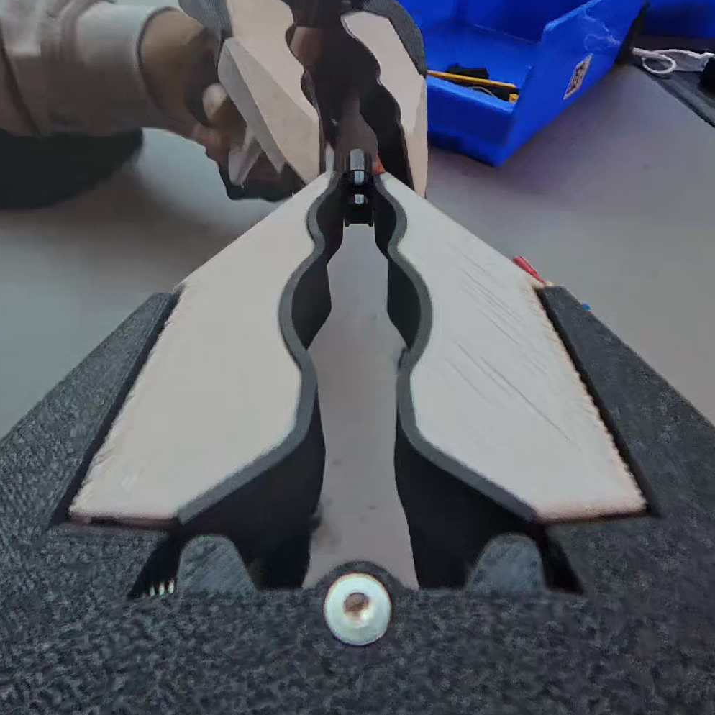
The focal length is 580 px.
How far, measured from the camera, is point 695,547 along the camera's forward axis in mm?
66

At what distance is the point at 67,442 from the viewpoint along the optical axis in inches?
2.95

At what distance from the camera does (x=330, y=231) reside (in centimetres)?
11.7

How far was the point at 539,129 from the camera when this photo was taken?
41.4cm

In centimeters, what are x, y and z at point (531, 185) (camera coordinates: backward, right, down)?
(-37.2, 11.9, -11.9)

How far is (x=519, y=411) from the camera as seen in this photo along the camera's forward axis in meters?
0.08

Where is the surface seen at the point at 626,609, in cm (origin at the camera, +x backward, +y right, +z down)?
(-6.1, 2.6, 2.3)

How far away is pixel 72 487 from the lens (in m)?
0.07

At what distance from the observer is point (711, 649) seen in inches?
2.33

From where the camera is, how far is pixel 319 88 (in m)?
0.24

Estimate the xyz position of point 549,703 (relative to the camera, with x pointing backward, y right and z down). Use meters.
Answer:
(-0.053, 0.015, 0.026)

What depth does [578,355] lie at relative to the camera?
85mm
